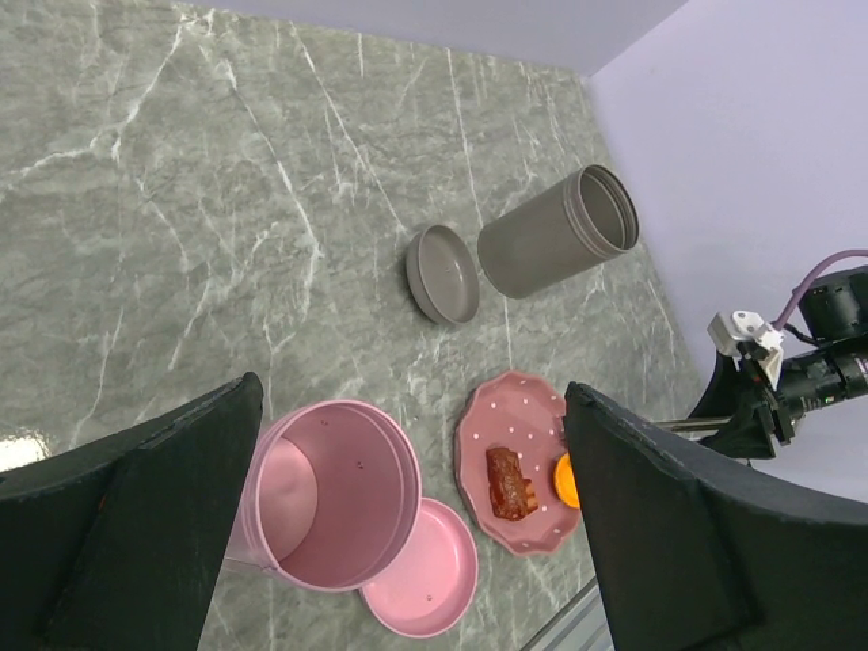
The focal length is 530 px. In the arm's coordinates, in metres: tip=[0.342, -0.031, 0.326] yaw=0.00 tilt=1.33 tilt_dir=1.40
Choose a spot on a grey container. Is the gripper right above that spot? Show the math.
Grey container: at (579, 224)
Spot straight below the gripper: (176, 484)
Offset right in the picture ~ 0.306 m
Offset up in the picture ~ 0.268 m
Picture right, in the arm's axes = (cos(yaw), sin(yaw)) = (cos(0.00), sin(0.00)) = (1.000, 0.000)
Picture up, in the arm's axes = (-sin(yaw), cos(yaw)) = (0.000, 1.000)
Move = offset right * picture right + offset up * picture up = 0.306 * (1.000, 0.000) + 0.268 * (0.000, 1.000) = (0.306, 0.268) m
Goal = tip + move = (0.342, -0.031) + (0.306, 0.268) = (0.648, 0.237) m
Length of the move = sqrt(0.306**2 + 0.268**2) = 0.407 m
Lined up (within 0.02 m)? 0.407 >= 0.02, so no
